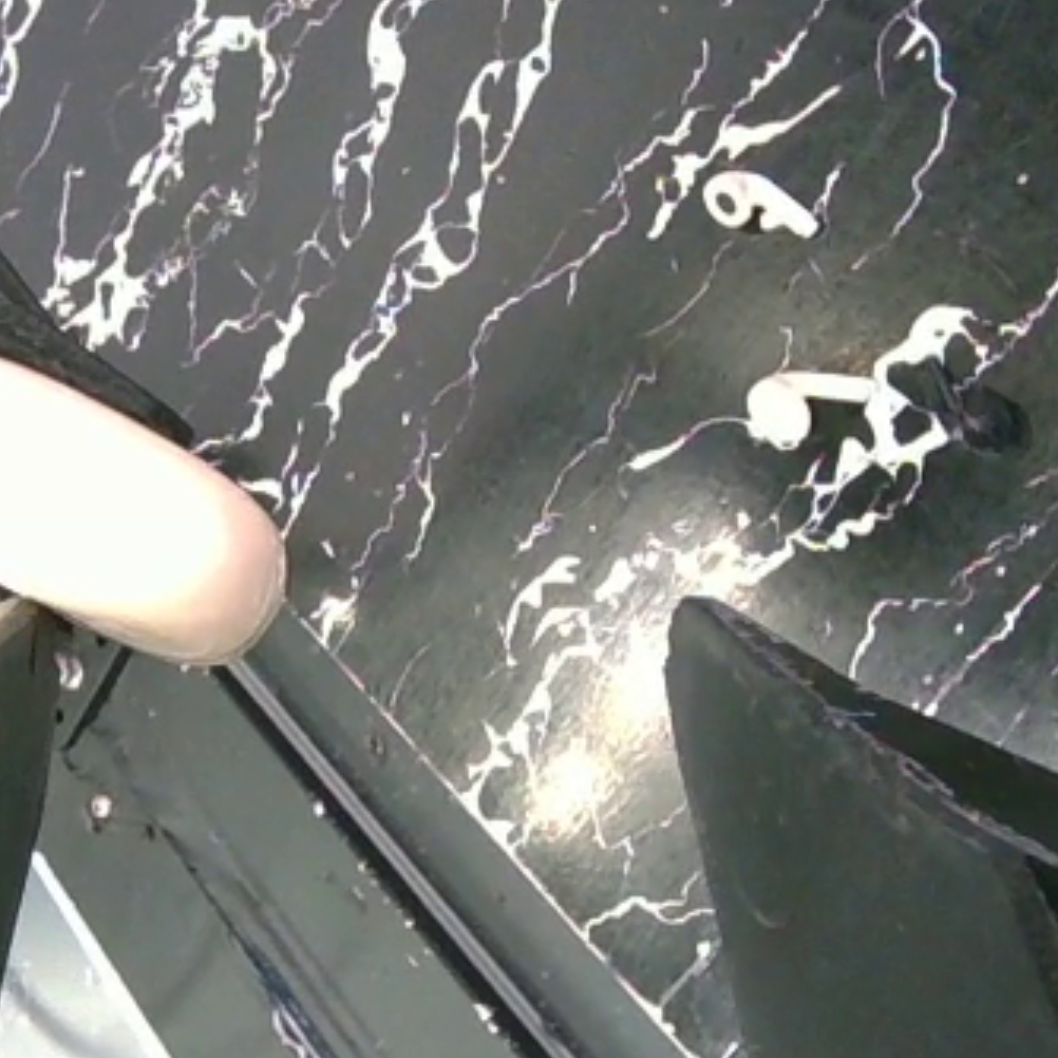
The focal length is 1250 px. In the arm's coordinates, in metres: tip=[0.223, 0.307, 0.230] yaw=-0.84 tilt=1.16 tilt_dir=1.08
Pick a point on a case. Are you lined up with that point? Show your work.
Case: at (71, 505)
Where the gripper would land if lowered straight down: (890, 647)
Gap right in the image ~ -0.016 m
Gap up in the image ~ 0.013 m
Image right, in the arm's axes = (cos(yaw), sin(yaw)) = (cos(-0.84), sin(-0.84)) = (0.667, -0.745)
Image up, in the arm's axes = (-sin(yaw), cos(yaw)) = (0.745, 0.667)
Move = gap right * image right + gap up * image up = -0.016 * (0.667, -0.745) + 0.013 * (0.745, 0.667) = (-0.001, 0.021) m
New position = tip + move = (0.223, 0.307) + (-0.001, 0.021) = (0.222, 0.328) m
Distance to move = sqrt((-0.001)**2 + 0.021**2) = 0.021 m
Lined up (within 0.02 m)? 0.021 >= 0.02, so no
